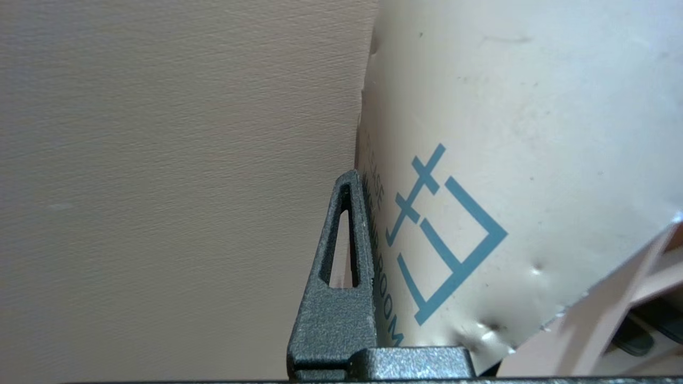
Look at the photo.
I'd like to know the distance between the point at (657,319) and the point at (531,365). I need it in centimetres. A rough figure will do. Reply in plain English.
=> The point at (531,365) lies at a distance from the point at (657,319) of about 91 cm.
What depth would a depth sensor at the camera report for the point at (657,319), in centimetres? A rough figure will do. Reply in plain English.
=> The camera is separated from the point at (657,319) by 95 cm.
Work out how far the point at (531,365) is from the camera's viewpoint. I need it in centimetres. A rough figure will do. Reply in plain English.
=> The point at (531,365) has a depth from the camera of 34 cm.
